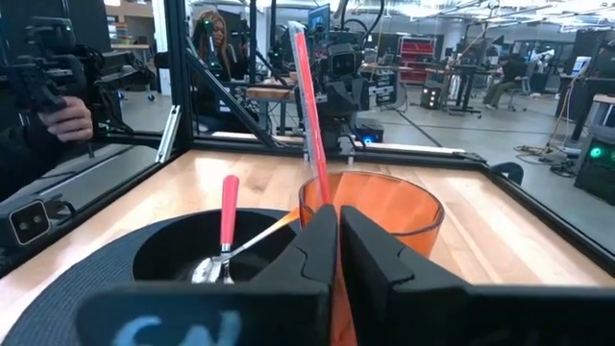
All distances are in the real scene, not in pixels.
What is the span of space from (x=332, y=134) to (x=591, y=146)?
11.851ft

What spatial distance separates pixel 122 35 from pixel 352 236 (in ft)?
16.968

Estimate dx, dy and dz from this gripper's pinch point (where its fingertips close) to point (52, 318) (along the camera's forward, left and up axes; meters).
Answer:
(0.166, 0.238, -0.113)

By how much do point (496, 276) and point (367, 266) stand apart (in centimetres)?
41.6

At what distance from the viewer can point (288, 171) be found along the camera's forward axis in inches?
28.07

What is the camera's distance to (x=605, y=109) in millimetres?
3191

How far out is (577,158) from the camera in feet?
11.387

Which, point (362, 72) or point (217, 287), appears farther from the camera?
point (362, 72)

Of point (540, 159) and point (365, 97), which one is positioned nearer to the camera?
point (365, 97)

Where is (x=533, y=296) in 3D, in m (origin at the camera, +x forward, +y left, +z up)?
(0.034, -0.025, -0.014)

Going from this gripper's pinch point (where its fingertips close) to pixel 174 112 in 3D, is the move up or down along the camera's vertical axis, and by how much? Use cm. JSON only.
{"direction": "up", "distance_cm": 16.5}

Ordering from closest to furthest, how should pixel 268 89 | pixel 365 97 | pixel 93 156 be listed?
1. pixel 365 97
2. pixel 268 89
3. pixel 93 156

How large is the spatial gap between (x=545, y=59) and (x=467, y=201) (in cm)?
535.6

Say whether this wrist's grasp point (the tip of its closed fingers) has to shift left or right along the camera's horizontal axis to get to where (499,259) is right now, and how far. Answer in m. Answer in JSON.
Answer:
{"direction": "right", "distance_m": 0.258}

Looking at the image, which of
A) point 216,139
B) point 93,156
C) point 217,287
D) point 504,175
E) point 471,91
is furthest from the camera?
point 471,91

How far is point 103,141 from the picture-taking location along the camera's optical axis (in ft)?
2.599

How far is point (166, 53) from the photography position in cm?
74.8

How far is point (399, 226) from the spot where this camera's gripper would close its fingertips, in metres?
0.128

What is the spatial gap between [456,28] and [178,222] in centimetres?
528.7

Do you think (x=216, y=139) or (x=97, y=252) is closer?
(x=97, y=252)

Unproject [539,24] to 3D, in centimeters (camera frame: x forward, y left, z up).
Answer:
(445.7, -337.7, 213.9)

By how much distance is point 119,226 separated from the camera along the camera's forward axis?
445 millimetres

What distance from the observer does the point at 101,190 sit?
0.540m

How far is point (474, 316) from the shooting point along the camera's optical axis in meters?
0.035

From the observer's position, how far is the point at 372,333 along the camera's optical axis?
6.8 centimetres

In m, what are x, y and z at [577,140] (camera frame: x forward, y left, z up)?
(3.616, -3.180, 0.368)

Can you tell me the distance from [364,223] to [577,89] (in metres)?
4.801
